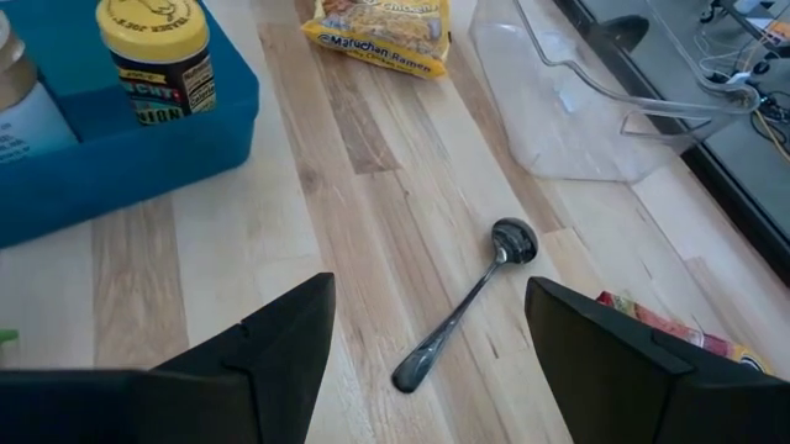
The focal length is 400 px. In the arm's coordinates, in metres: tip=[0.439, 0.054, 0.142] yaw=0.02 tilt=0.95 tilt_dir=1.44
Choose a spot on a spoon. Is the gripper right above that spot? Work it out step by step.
Spoon: at (463, 302)
Spot straight below the gripper: (358, 395)
Offset right in the picture ≈ 0.069 m
Offset up in the picture ≈ 0.062 m
Picture right, in the arm's axes = (cos(yaw), sin(yaw)) = (cos(0.02), sin(0.02)) = (1.000, 0.020)
Picture up, in the arm's axes = (-sin(yaw), cos(yaw)) = (-0.020, 1.000)
Move = offset right × picture right + offset up × picture up = 0.069 × (1.000, 0.020) + 0.062 × (-0.020, 1.000) = (0.068, 0.063) m
Target = tip + move = (0.439, 0.054) + (0.068, 0.063) = (0.507, 0.117) m
Length of the move = √(0.068² + 0.063²) = 0.093 m
Lined up (within 0.02 m)? 0.093 ≥ 0.02, so no
